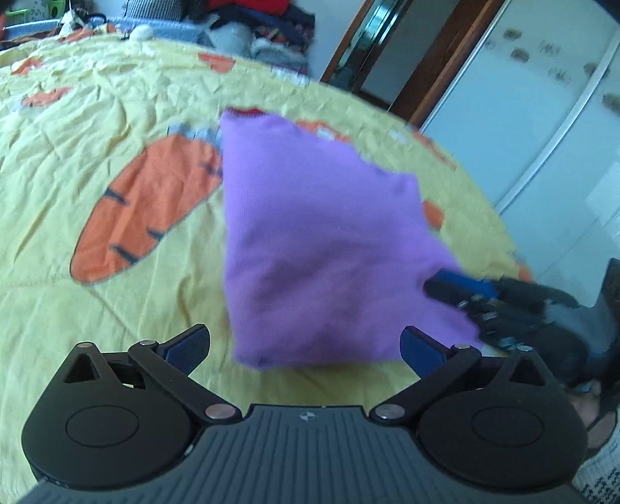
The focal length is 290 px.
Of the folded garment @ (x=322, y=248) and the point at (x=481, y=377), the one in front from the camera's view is the point at (x=481, y=377).
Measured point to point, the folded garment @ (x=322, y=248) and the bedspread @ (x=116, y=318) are 155 mm apart.
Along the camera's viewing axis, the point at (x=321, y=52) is 1925 mm out.
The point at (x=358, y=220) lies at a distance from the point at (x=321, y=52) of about 2358 mm.
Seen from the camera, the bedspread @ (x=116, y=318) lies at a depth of 143 mm.
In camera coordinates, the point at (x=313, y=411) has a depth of 62 mm.
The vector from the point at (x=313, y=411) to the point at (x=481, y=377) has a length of 58 mm.
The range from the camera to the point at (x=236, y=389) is 150 mm.
